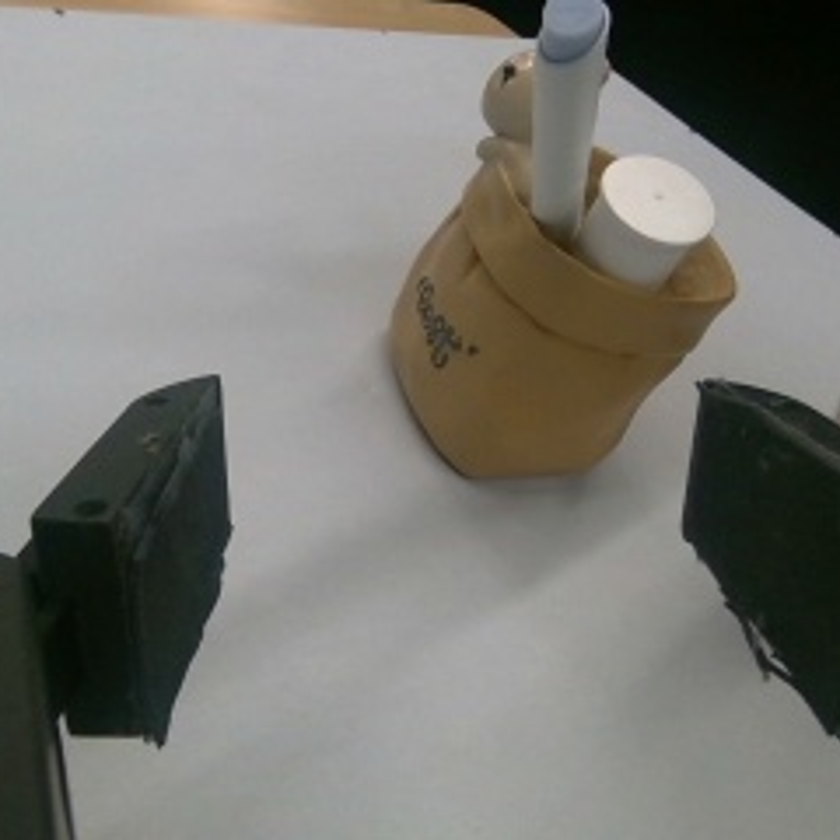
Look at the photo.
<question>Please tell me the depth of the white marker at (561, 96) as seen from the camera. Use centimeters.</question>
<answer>Its depth is about 14.2 centimeters.</answer>
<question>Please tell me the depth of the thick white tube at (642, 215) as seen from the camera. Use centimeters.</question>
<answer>Its depth is about 16.5 centimeters.</answer>
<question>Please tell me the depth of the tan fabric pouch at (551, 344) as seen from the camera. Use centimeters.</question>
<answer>Its depth is about 18.9 centimeters.</answer>
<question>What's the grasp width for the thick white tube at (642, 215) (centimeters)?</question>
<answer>2.2 centimeters or so.</answer>
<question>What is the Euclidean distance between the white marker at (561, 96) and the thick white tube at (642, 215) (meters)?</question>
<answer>My estimate is 0.036 meters.</answer>
